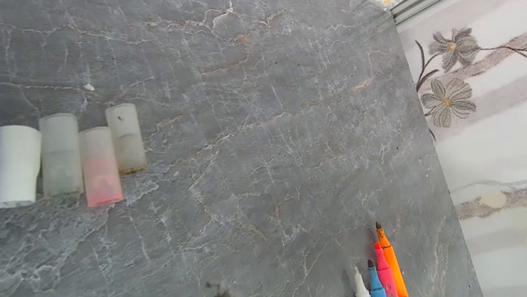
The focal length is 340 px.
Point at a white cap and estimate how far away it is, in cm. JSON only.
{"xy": [14, 170], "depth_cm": 14.2}
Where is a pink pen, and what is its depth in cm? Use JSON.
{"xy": [385, 271], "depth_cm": 35.0}
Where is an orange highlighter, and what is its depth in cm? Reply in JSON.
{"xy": [381, 236], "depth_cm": 37.1}
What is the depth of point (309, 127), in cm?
34.4
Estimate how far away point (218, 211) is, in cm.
23.0
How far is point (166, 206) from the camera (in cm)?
20.2
